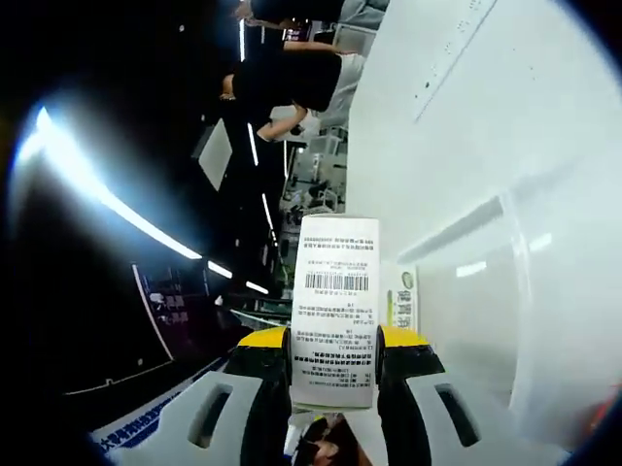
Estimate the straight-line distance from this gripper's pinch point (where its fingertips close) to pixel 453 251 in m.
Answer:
0.132

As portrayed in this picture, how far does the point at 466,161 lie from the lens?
16.7cm

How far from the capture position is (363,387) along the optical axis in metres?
0.083

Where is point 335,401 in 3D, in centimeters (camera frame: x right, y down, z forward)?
(0.3, 8.5, 8.1)

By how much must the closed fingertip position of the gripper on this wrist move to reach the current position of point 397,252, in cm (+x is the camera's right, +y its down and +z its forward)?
(9.4, -2.9, 18.6)

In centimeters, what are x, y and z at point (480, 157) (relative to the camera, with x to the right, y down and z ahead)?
(14.2, -7.4, 14.6)

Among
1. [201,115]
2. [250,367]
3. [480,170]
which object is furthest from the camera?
[201,115]

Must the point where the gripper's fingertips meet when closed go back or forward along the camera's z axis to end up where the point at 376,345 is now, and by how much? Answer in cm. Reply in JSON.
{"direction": "back", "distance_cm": 3.5}

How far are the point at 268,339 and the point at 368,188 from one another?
46.2cm

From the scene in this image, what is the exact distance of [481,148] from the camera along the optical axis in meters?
0.143

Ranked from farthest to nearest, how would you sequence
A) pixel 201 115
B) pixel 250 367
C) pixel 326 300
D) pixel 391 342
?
1. pixel 201 115
2. pixel 326 300
3. pixel 391 342
4. pixel 250 367

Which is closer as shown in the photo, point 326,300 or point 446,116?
point 326,300

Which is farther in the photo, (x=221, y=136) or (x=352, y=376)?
(x=221, y=136)

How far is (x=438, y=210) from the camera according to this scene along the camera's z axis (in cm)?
21.5

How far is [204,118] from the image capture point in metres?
2.354

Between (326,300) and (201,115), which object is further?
(201,115)

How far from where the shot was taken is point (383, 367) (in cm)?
6.9

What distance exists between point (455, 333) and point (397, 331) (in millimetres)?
115

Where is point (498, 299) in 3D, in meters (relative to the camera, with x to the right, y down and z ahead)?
(0.131, 0.050, 0.116)

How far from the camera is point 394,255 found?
0.320 metres

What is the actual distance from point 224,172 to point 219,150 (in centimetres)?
57.6

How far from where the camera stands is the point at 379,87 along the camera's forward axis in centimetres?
45.3

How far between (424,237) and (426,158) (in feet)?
0.356

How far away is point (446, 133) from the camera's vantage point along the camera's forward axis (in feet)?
0.647

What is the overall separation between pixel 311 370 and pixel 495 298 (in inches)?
5.71

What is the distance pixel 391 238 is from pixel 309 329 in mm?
270

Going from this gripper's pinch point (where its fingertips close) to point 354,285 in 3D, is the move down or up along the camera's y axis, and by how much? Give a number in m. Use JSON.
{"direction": "up", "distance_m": 0.029}
